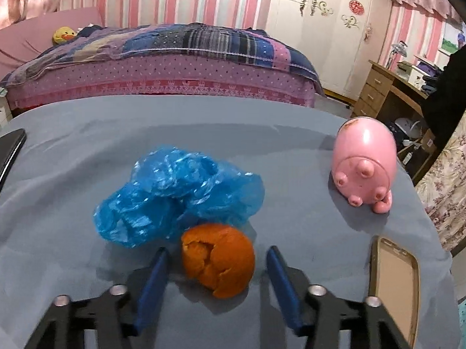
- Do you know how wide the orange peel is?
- 40 millimetres
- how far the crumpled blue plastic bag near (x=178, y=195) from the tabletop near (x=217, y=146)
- 94 millimetres
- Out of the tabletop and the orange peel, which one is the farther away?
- The tabletop
